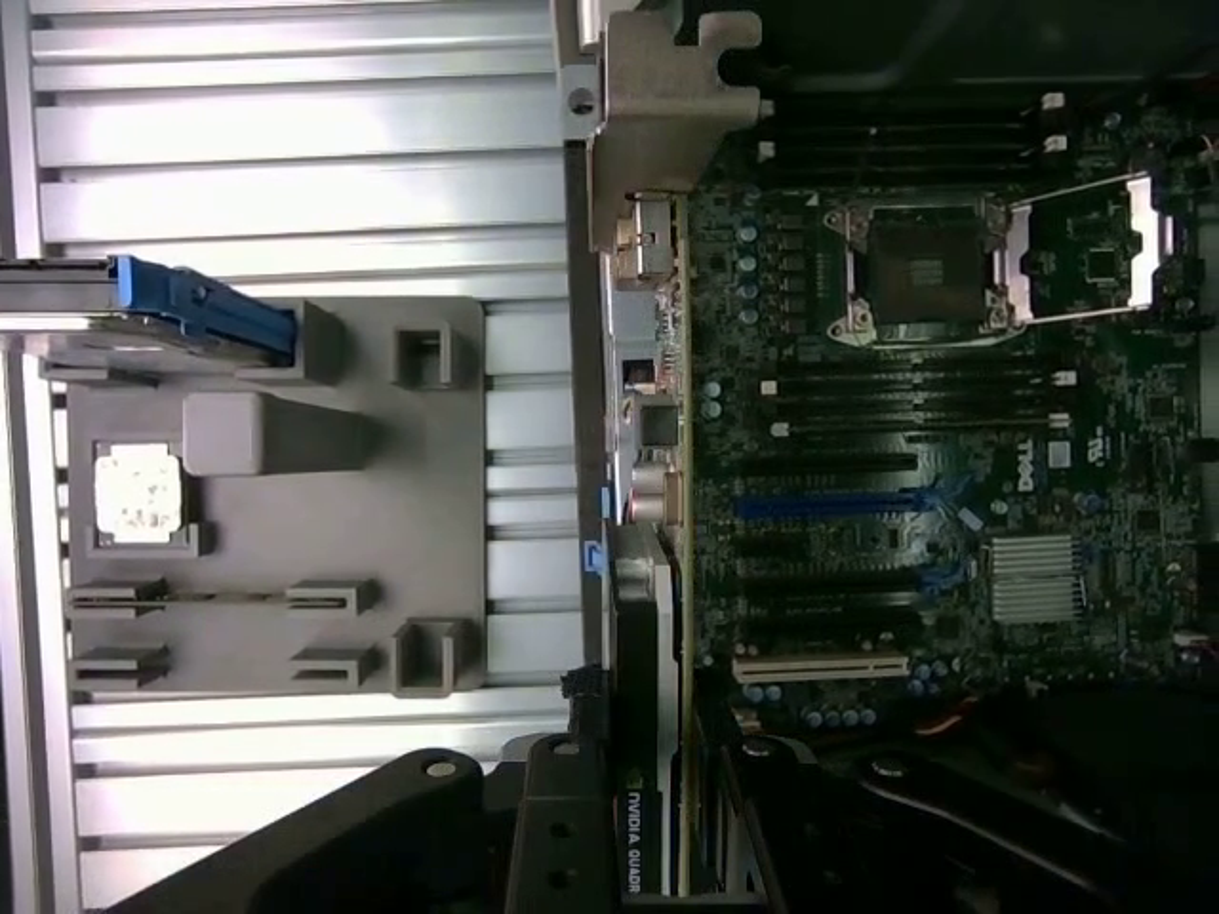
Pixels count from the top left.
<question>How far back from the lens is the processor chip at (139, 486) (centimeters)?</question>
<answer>About 37.6 centimeters</answer>
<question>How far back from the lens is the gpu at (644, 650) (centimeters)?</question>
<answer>About 13.9 centimeters</answer>
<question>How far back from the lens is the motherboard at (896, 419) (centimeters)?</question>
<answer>About 38.0 centimeters</answer>
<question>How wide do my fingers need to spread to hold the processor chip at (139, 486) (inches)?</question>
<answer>About 1.8 inches</answer>
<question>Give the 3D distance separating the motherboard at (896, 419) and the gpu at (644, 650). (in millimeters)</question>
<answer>About 284 millimeters</answer>
